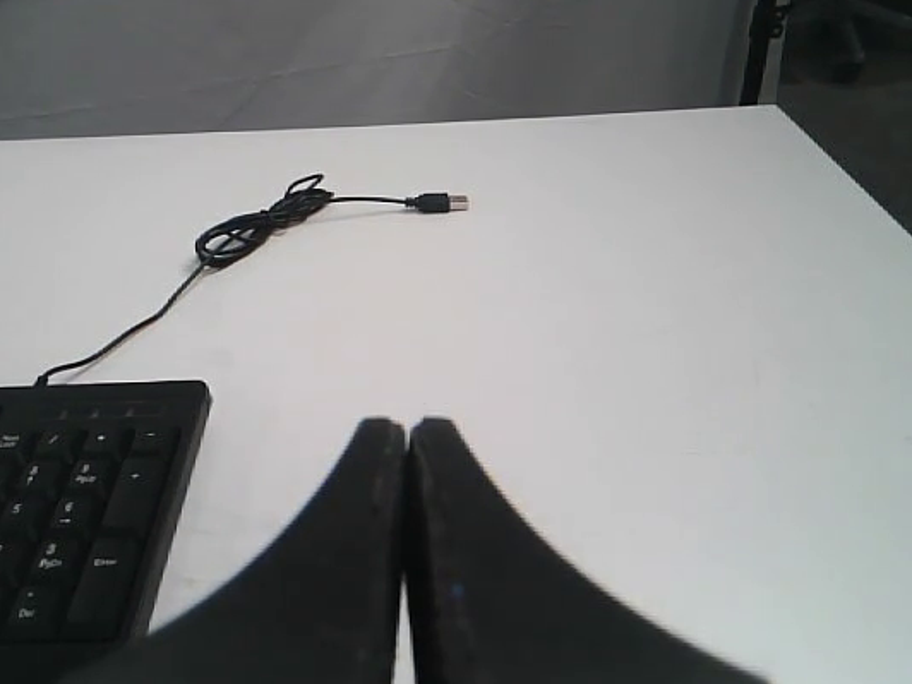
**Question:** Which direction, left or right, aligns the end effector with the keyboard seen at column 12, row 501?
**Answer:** left

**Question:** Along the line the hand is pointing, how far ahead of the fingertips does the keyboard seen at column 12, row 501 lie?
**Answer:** 6.4 in

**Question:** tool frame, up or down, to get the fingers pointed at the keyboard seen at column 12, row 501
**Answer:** down

